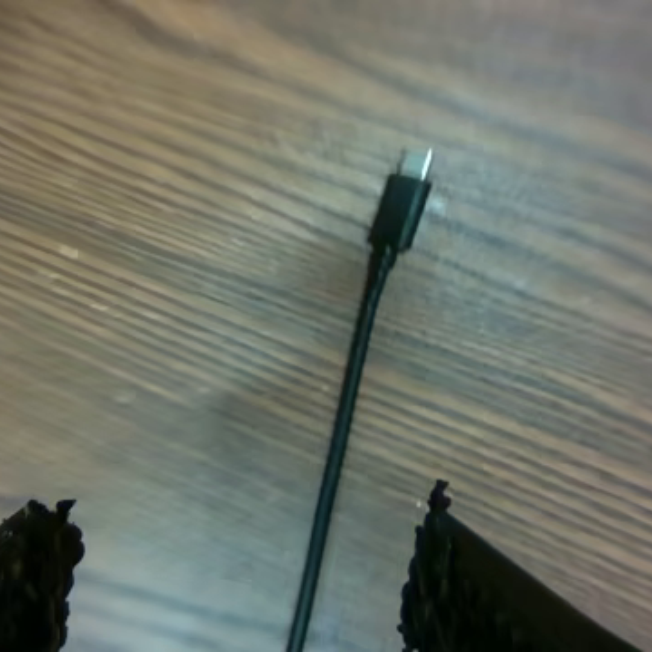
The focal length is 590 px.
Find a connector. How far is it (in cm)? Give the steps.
Location: (406, 187)
Opposite edges: (387, 249), (419, 153)
Apparent size = √((419 - 387)² + (249 - 153)²) = 101 px
True size ≈ 2.9 cm
Depth = focal length × true size / apparent size = 590 × 2.9 / 101 = 16.9 cm
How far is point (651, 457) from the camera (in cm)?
15.9
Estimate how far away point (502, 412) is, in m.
0.165
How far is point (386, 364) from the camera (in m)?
0.170
